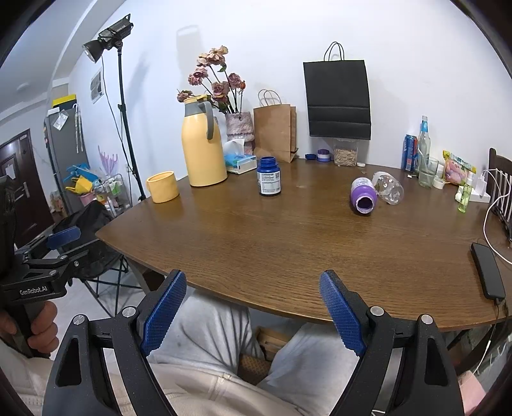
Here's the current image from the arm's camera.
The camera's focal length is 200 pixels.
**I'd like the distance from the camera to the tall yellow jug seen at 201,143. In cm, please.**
Approximately 58.3 centimeters

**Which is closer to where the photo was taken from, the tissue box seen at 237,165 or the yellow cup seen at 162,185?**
The yellow cup

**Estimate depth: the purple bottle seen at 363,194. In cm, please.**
Approximately 36.5 centimeters

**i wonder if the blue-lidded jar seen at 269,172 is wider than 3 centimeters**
Yep

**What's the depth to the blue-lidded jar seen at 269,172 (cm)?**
Approximately 49.4 centimeters

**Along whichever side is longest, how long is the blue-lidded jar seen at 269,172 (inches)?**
Approximately 4.1 inches

